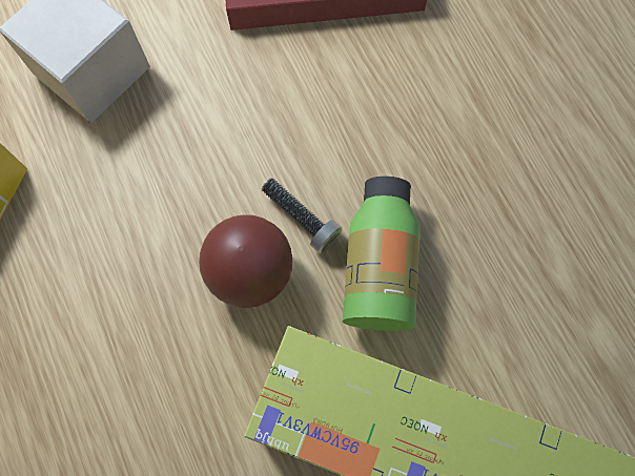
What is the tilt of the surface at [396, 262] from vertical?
71°
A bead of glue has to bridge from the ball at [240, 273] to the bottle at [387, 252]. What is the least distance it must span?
3.4 centimetres
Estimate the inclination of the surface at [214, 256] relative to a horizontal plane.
35°
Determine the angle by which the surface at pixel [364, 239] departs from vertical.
53°
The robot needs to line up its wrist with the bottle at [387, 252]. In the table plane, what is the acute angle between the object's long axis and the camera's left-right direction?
85°
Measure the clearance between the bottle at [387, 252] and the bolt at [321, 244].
0.6 centimetres
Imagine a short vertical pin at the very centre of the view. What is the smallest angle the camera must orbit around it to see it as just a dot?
17°
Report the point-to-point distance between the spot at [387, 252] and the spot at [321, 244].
4.9 centimetres
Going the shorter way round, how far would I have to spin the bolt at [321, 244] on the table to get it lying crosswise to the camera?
43°
